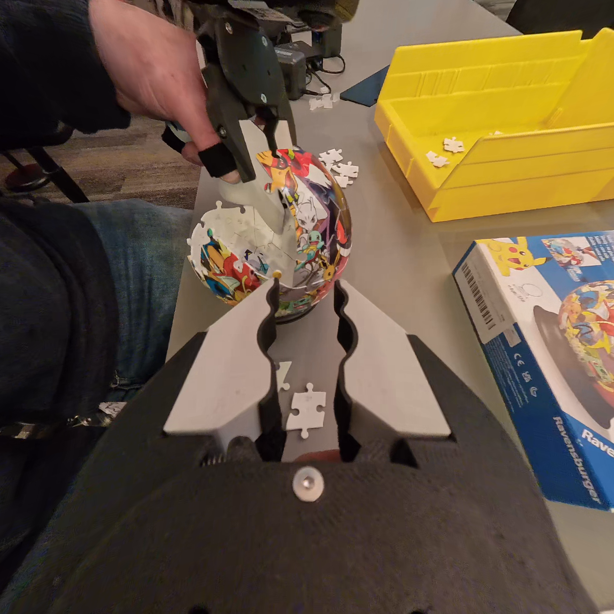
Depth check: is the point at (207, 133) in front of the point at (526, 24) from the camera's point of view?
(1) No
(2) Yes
(2)
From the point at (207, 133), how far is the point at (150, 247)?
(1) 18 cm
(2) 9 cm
(1)
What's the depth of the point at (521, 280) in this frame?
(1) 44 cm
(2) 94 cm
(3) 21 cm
(3)
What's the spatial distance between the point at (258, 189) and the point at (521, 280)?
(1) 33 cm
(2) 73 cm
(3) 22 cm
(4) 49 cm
(3)
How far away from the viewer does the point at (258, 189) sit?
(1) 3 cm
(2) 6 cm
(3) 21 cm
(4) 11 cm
(3)
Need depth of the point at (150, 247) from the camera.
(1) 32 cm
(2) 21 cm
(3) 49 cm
(1)
